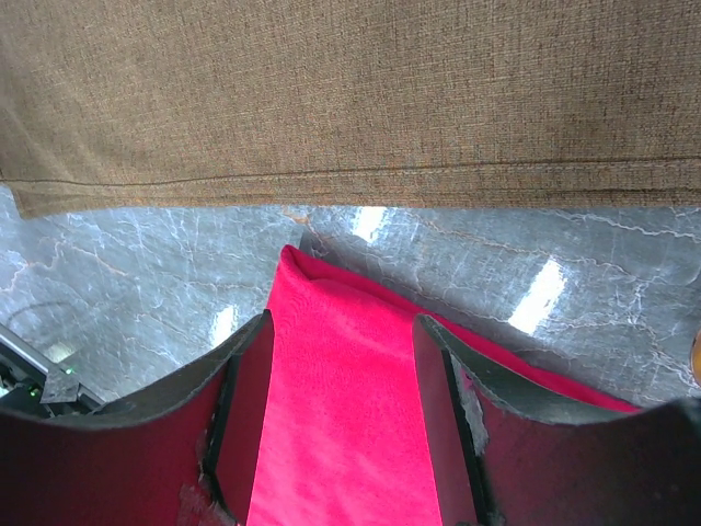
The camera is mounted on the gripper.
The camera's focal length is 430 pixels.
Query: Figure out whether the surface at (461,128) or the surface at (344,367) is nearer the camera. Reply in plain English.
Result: Between the surface at (461,128) and the surface at (344,367), the nearer to the camera turns out to be the surface at (461,128).
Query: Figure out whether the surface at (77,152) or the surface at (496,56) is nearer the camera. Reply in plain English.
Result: Between the surface at (77,152) and the surface at (496,56), the nearer to the camera turns out to be the surface at (496,56).
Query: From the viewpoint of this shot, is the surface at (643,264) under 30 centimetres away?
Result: Yes
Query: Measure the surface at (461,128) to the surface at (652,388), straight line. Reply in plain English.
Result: The segment joining the surface at (461,128) and the surface at (652,388) has a length of 13.3 centimetres.
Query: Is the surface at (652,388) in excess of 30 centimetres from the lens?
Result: No
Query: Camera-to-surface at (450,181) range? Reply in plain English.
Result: From the viewpoint of this photo, the surface at (450,181) is 17.7 centimetres away.
